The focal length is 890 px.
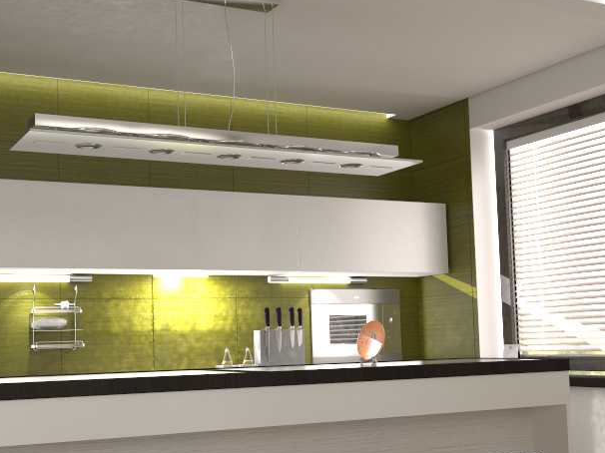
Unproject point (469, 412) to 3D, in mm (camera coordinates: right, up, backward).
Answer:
(720, -805, -3847)

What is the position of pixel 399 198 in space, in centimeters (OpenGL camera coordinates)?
(63, 18, -583)

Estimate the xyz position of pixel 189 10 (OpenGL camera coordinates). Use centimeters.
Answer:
(-49, 92, -383)

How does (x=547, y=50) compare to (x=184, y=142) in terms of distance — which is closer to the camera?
(x=184, y=142)

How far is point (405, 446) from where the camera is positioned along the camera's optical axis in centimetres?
366

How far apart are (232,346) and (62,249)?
4.07 ft

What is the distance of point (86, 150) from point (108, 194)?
116cm

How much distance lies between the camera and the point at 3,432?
2652 mm

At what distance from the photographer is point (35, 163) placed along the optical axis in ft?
15.2

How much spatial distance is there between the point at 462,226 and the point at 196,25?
2236mm

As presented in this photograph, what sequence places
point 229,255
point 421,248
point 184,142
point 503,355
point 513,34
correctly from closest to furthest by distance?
point 184,142
point 513,34
point 229,255
point 503,355
point 421,248

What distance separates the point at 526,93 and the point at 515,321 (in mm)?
1319

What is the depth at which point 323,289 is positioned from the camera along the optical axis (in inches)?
214

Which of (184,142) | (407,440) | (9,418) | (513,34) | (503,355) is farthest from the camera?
(503,355)

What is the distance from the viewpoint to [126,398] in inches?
113

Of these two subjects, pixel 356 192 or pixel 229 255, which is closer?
pixel 229 255

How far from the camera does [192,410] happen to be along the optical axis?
9.77 feet

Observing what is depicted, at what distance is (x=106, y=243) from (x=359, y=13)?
167cm

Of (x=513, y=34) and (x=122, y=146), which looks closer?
(x=122, y=146)

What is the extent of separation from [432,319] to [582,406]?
1.26 meters

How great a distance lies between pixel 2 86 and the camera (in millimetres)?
4603

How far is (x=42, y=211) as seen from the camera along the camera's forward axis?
14.1ft

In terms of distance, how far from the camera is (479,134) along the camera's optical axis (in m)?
5.49
